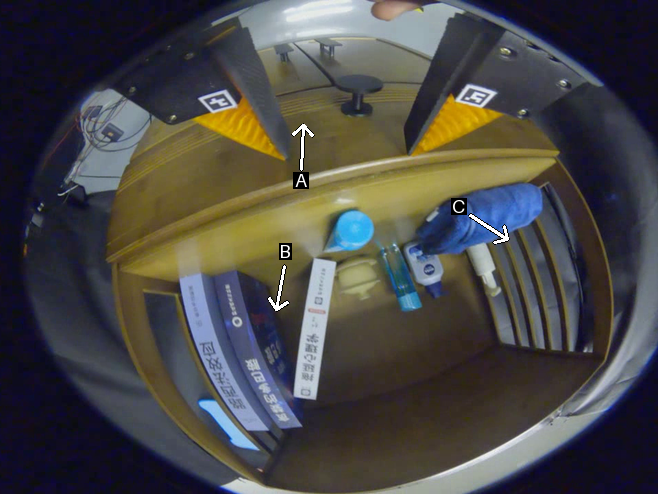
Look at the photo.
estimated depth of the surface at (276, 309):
45 cm
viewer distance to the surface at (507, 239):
32 cm
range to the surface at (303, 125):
14 cm
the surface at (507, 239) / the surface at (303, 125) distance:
40 cm
